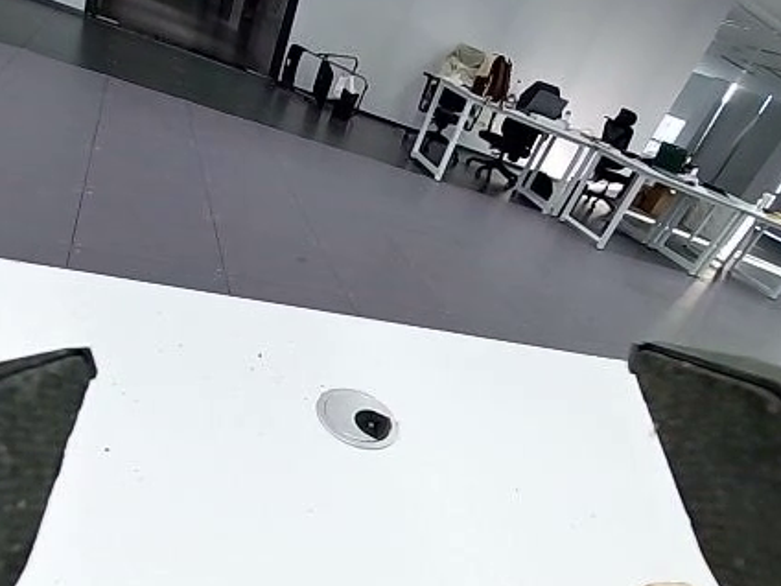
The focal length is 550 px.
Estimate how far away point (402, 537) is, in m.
0.31
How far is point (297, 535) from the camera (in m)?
0.29
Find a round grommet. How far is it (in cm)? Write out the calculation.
Pixel: (354, 417)
Edge pixels: (321, 395), (393, 443)
Span in pixels = √((393 − 321)² + (443 − 395)²) = 87 px
Actual span ≈ 6.1 cm
Depth = focal length × actual span ÷ span in pixels = 550 × 6.1 ÷ 87 = 38.6 cm
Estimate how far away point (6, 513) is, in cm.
7.2
